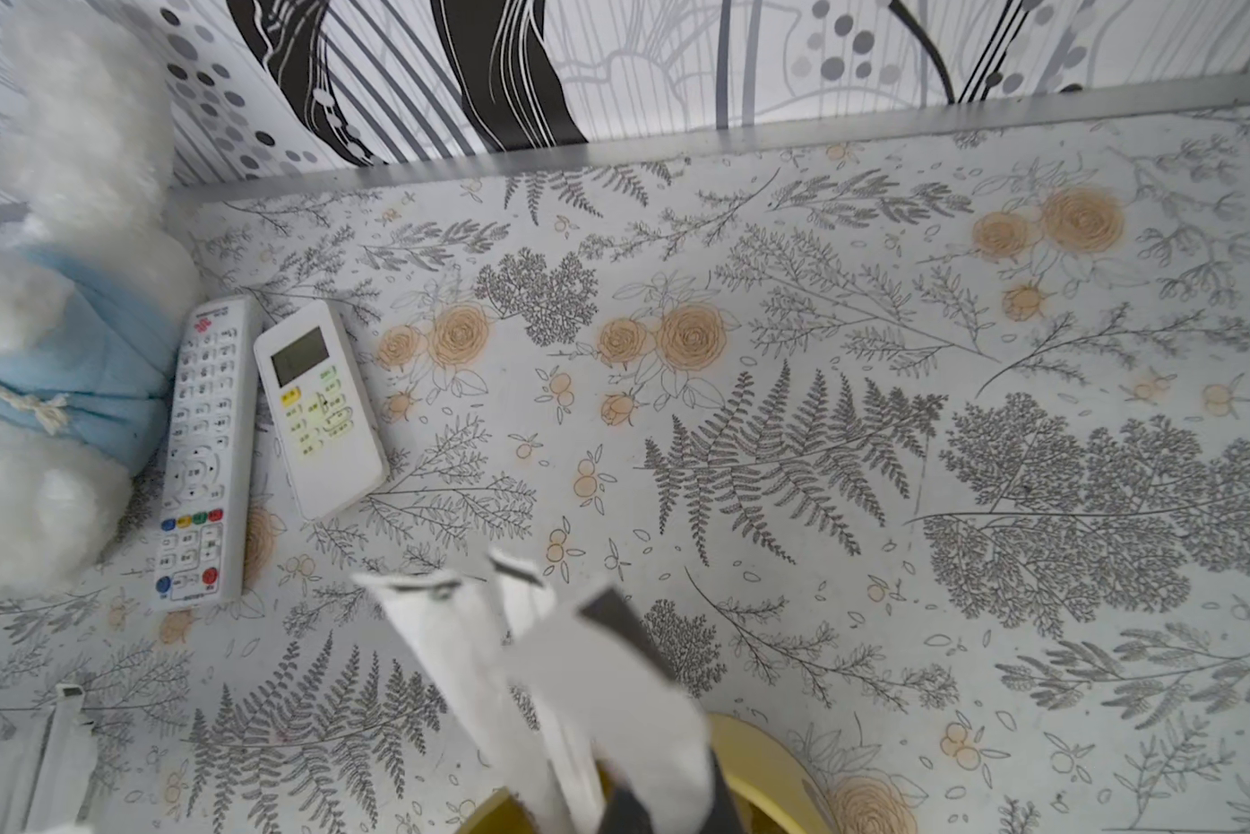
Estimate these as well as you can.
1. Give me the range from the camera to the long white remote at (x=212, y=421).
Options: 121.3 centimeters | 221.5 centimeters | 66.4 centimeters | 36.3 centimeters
36.3 centimeters
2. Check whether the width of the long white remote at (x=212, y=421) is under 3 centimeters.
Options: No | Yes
No
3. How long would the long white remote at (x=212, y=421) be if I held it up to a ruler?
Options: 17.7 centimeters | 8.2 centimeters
17.7 centimeters
